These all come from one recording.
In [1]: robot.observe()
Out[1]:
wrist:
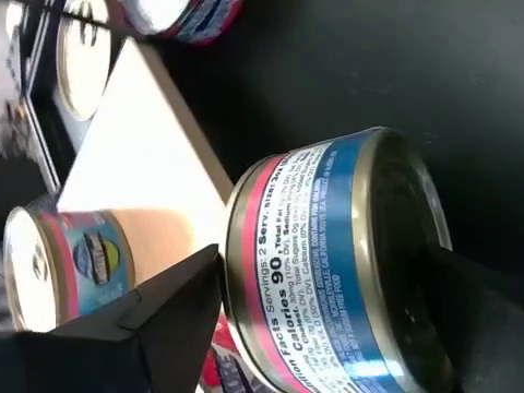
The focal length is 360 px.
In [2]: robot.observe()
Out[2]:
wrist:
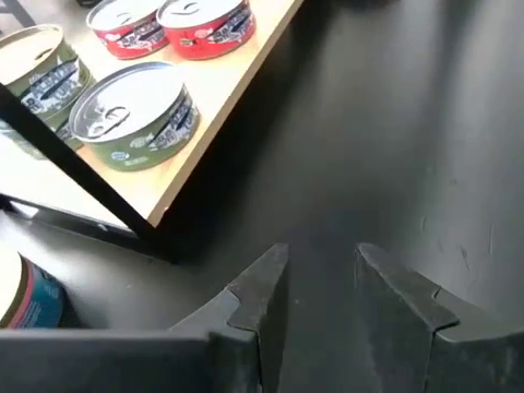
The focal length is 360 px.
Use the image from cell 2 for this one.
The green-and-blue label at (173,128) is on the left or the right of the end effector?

Left

